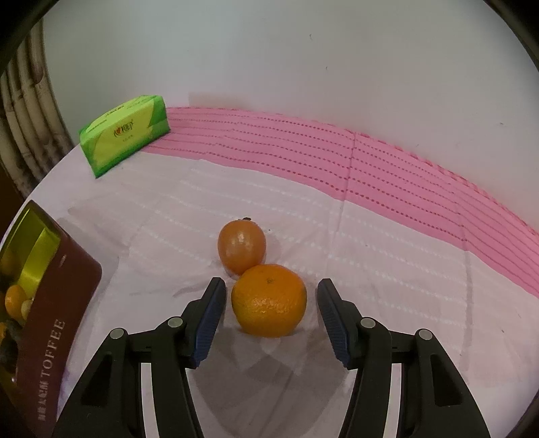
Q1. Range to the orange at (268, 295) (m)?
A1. Approx. 0.094 meters.

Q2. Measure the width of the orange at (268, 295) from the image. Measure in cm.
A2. Approx. 3.7 centimeters.

